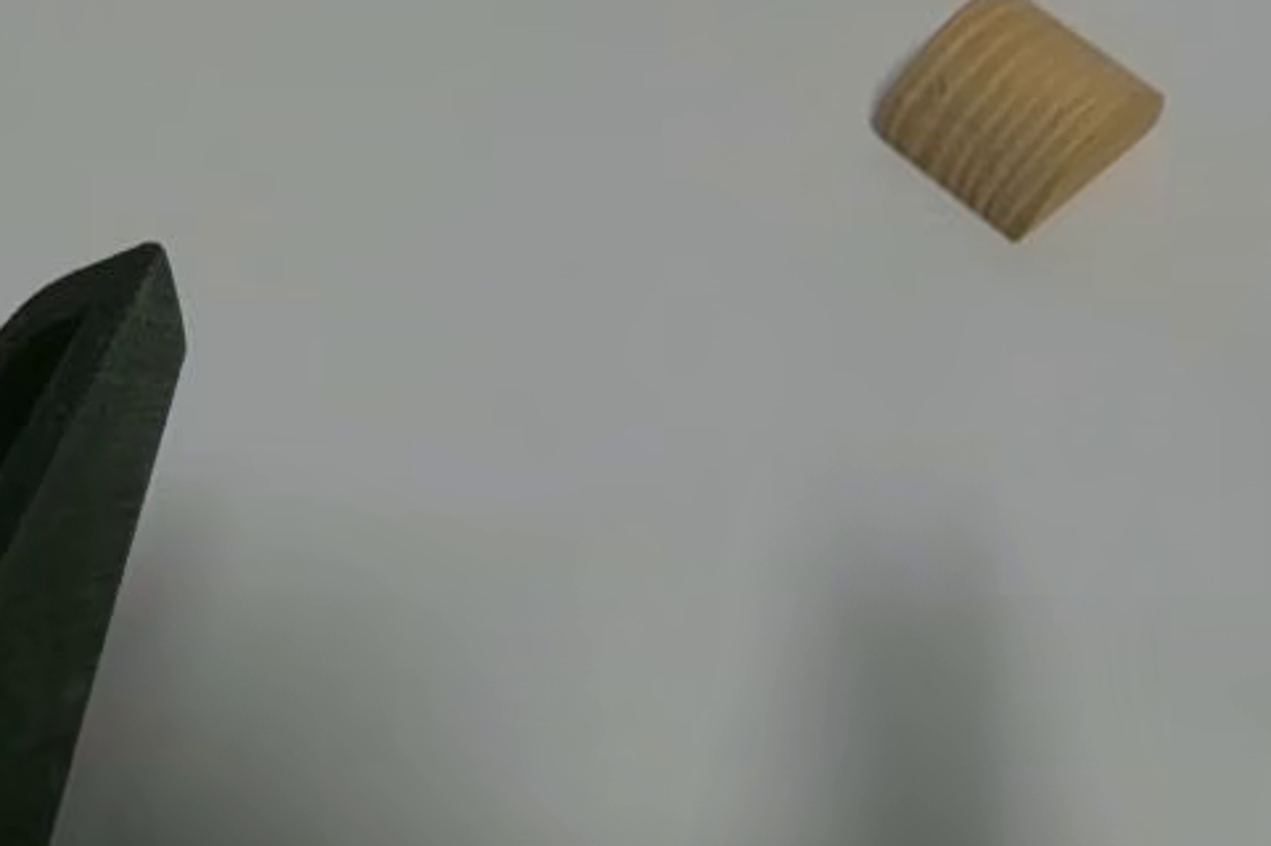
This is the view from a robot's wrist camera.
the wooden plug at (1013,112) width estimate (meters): 0.033
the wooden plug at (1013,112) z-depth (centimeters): 25.7
